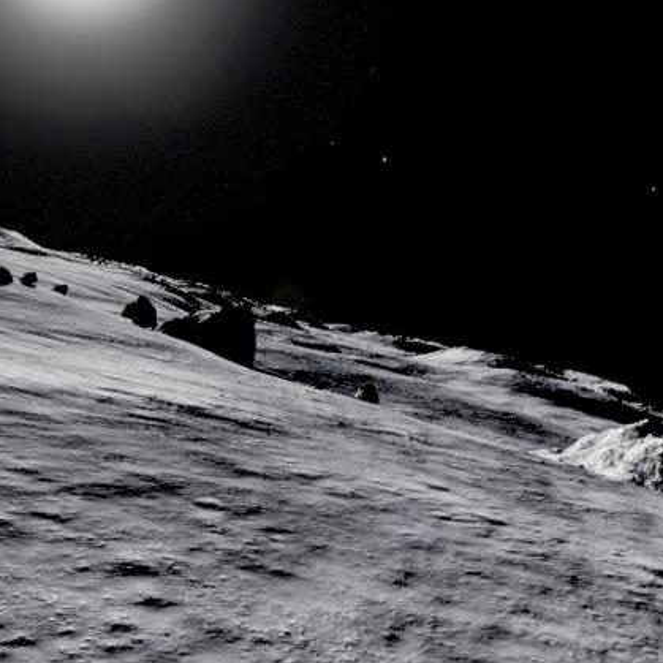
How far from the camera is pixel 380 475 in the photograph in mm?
18924

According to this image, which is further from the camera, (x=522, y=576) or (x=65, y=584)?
(x=522, y=576)

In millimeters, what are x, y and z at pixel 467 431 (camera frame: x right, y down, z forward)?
(20423, 15527, 73944)

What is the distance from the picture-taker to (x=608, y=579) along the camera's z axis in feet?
45.2

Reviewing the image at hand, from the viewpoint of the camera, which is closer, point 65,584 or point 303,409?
point 65,584

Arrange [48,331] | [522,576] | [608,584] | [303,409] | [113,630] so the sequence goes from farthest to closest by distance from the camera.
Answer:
[48,331] > [303,409] > [608,584] > [522,576] > [113,630]

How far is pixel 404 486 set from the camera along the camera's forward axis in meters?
18.2

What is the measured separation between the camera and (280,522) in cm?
1195

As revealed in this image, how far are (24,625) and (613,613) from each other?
41.4 feet

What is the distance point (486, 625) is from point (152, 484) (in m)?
8.37

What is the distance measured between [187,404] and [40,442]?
9.42m

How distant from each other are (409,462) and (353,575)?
41.2 ft

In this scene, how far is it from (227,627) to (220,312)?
2087 inches

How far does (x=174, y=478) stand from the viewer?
13107 millimetres

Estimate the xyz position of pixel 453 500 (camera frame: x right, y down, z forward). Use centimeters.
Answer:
(453, 641, 1799)

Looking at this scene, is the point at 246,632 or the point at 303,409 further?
the point at 303,409

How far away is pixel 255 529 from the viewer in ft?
36.8

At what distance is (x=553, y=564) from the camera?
14.0 meters

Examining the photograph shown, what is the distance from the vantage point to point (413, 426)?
108ft

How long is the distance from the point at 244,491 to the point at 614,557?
1264 cm

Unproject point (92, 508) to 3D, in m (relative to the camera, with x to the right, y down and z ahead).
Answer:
(-4.97, 3.77, 10.22)

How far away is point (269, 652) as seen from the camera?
22.9 feet

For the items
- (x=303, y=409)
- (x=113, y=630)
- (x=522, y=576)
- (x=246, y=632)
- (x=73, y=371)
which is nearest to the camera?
(x=113, y=630)
